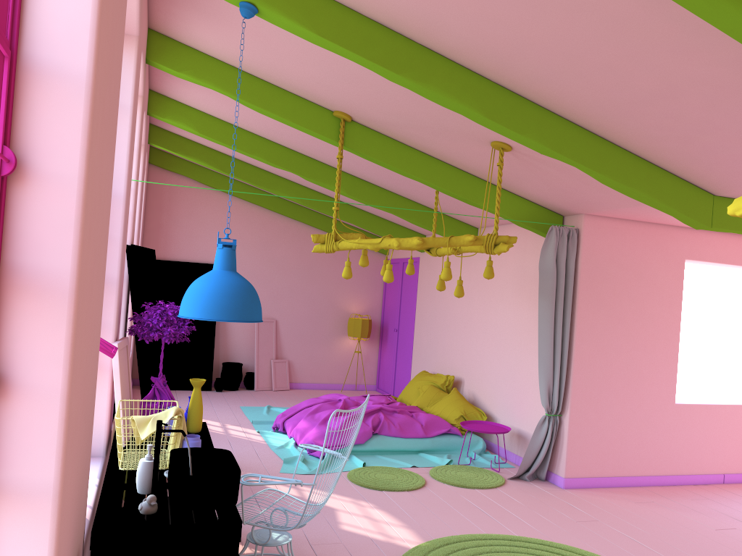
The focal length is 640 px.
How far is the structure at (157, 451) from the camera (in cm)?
328.5
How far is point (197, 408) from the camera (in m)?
4.638
